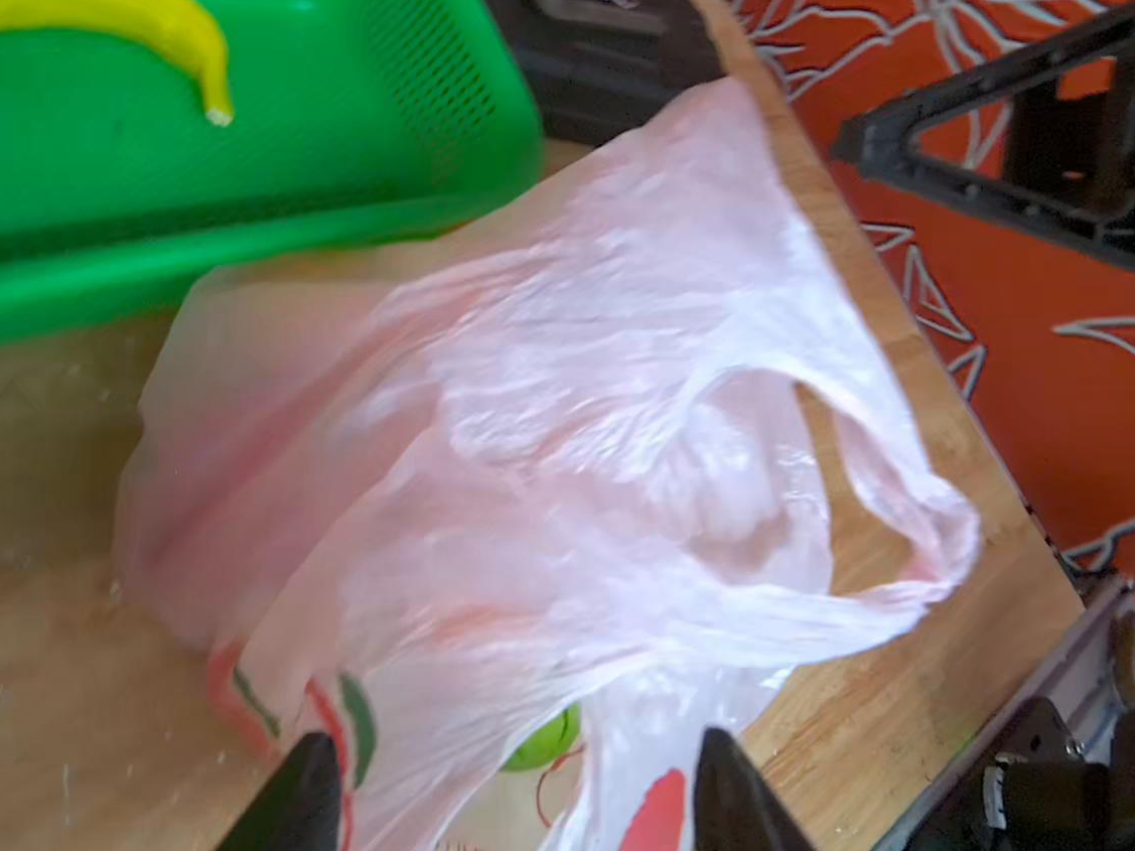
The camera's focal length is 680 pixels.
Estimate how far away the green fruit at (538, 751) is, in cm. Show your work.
True size: about 2.0 cm
Opposite edges: (510, 773), (580, 720)
Size in pixels = sqrt((580 - 510)^2 + (773 - 720)^2) = 88 px
Depth = focal length * true size / size in pixels = 680 * 2.0 / 88 = 15.5 cm
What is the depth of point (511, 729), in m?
0.15
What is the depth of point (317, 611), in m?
0.17
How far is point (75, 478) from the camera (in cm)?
30.2
